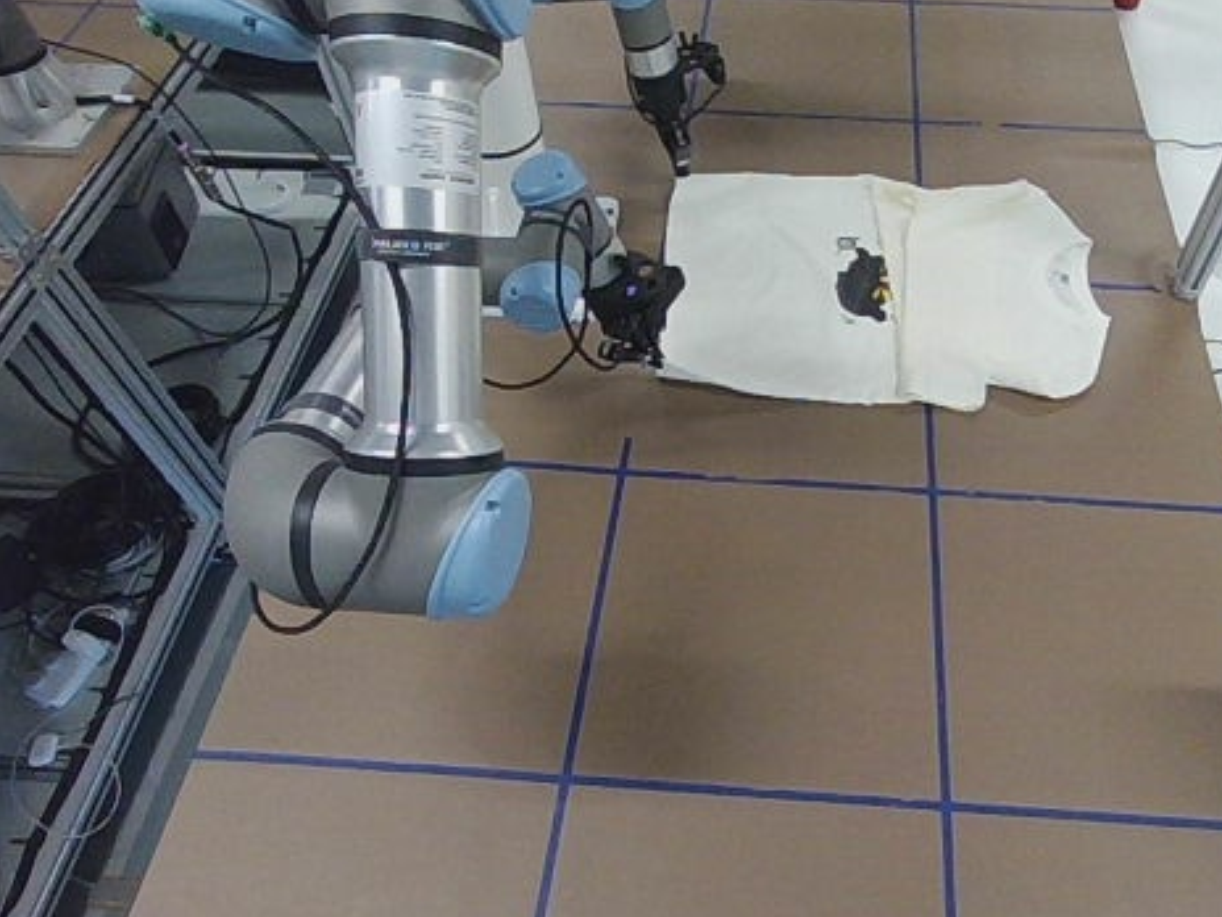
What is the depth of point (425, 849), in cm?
98.2
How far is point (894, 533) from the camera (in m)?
1.21
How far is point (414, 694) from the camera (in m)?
1.08
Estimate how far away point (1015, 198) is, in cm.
156.3
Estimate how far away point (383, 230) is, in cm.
66.9
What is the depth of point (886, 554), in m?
1.19
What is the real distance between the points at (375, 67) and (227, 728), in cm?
74.4
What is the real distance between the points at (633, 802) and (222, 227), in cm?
232.6
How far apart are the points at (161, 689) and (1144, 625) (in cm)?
188.8
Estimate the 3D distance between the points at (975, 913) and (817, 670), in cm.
29.6
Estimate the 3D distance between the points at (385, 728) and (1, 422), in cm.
184.9
